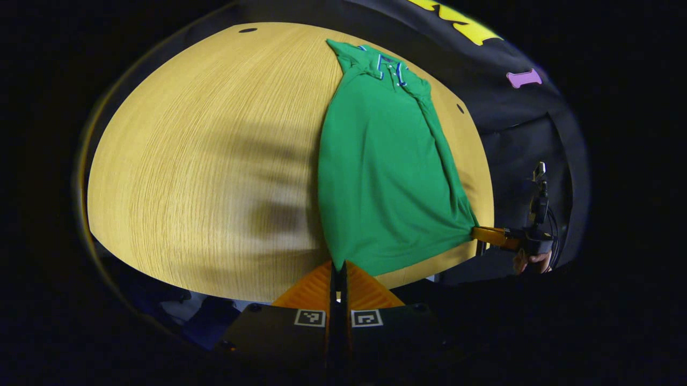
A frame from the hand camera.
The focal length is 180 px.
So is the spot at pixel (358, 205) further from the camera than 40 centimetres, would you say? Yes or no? No.
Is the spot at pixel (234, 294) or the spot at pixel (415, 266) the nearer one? spot at pixel (234, 294)
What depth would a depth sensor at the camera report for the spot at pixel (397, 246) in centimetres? 19.9
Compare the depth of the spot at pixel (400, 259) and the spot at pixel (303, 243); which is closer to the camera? spot at pixel (303, 243)
